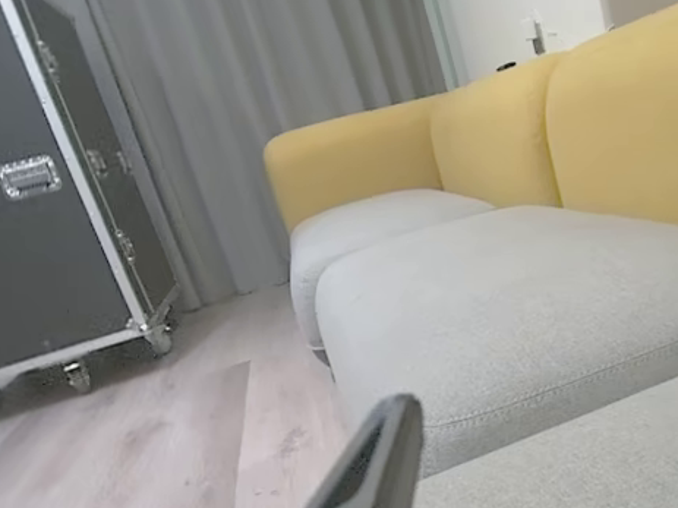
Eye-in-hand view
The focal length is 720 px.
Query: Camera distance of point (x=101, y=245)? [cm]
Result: 258.4 cm
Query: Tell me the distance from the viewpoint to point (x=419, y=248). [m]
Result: 1.364 m
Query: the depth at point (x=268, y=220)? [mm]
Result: 3697 mm
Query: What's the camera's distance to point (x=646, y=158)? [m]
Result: 1.207 m
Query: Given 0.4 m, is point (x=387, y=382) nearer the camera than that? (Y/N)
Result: N
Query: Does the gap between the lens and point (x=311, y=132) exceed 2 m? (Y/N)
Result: Y
